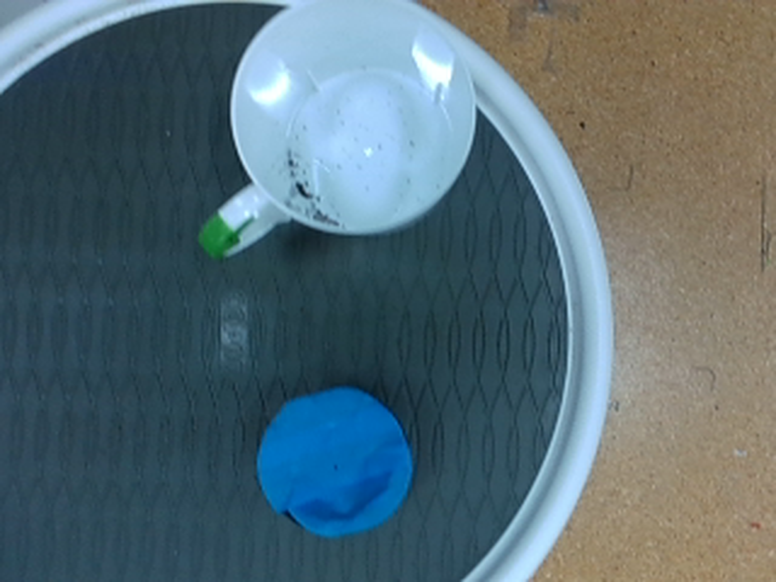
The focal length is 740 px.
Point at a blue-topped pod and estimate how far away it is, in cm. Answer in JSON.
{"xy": [335, 459], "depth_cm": 26.3}
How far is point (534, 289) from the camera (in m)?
0.300
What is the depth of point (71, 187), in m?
0.303
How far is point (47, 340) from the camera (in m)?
0.302
